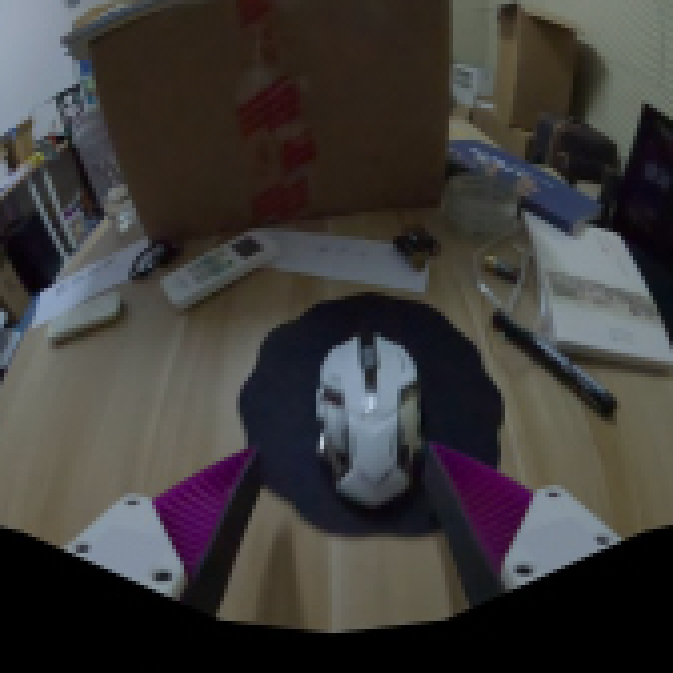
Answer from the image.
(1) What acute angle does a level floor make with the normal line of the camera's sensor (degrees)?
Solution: 49
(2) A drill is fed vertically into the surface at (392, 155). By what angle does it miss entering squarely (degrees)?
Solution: 88
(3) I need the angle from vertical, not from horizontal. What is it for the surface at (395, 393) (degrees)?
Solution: 73
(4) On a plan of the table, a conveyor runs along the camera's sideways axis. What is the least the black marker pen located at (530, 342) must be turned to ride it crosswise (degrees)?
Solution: 33
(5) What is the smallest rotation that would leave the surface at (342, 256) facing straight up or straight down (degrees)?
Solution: 1
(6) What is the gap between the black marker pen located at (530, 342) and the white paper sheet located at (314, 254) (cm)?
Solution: 8.0
